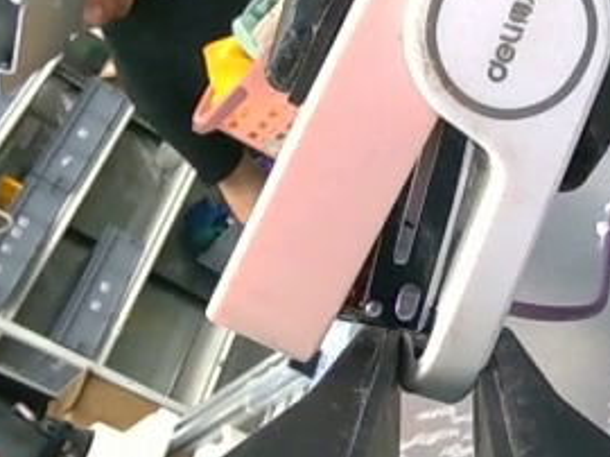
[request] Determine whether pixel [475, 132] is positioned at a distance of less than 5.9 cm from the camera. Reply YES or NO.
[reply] NO.
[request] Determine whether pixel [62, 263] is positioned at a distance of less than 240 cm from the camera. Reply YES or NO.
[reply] NO.
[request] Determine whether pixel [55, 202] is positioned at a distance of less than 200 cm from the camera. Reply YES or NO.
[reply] NO.
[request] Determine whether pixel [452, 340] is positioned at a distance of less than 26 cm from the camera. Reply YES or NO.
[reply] YES.
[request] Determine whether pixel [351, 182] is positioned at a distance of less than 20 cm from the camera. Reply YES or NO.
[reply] YES.
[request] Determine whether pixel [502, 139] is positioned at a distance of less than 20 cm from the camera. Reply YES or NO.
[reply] YES.
